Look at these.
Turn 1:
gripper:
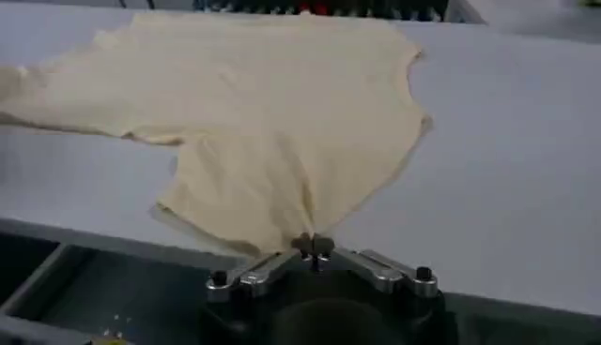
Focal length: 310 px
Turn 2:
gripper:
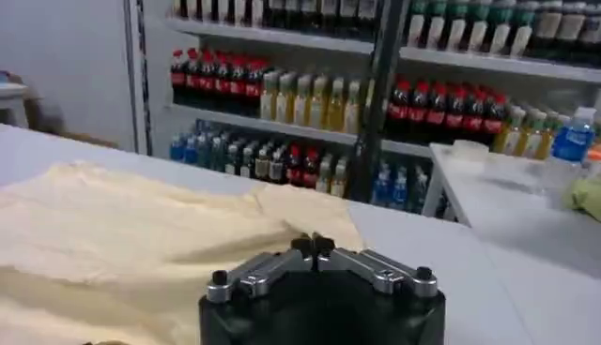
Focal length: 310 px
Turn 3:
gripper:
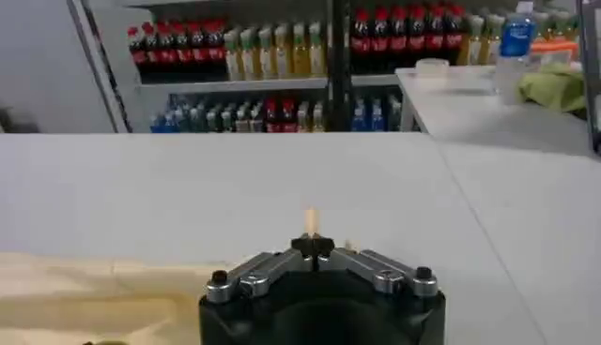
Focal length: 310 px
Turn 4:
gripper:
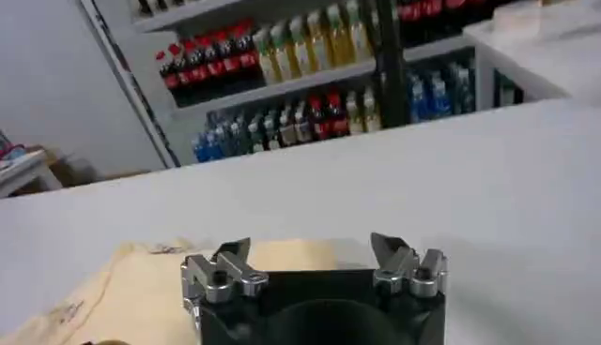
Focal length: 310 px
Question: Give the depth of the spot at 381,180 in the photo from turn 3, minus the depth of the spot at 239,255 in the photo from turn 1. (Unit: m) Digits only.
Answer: 0.244

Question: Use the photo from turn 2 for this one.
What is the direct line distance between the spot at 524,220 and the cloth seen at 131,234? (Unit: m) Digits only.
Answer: 0.680

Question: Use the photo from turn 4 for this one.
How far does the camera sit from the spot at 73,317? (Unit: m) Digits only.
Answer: 0.294

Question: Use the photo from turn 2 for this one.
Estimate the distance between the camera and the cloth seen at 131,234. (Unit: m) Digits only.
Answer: 0.406

